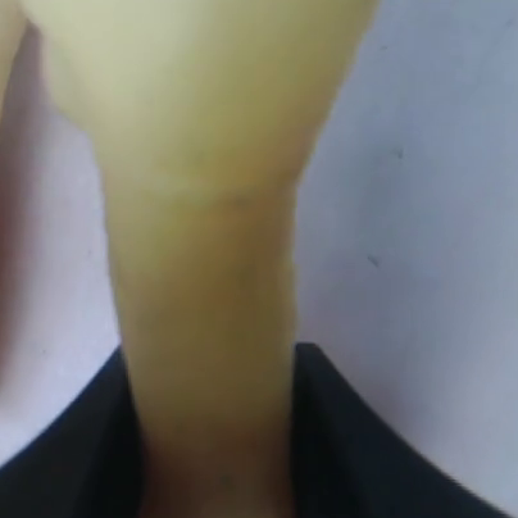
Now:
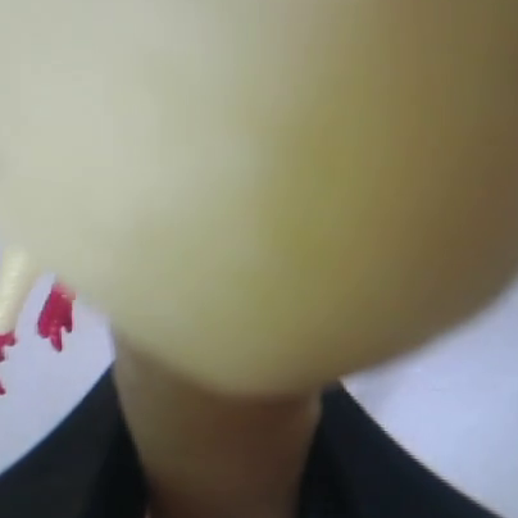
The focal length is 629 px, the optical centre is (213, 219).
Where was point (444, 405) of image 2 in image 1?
out of view
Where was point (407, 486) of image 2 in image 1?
on the gripper
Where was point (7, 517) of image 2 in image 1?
on the gripper
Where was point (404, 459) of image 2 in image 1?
on the gripper
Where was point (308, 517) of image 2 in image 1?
on the gripper
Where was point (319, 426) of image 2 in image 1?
on the gripper
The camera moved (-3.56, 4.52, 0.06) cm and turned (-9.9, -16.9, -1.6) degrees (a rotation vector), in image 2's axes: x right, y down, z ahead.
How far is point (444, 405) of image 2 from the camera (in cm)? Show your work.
In image 1: out of view, so can't triangulate
Depth by eye ~ 28.1 cm
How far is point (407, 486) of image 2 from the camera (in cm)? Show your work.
In image 1: it moves with the camera, so can't triangulate
Depth by eye ~ 7.3 cm
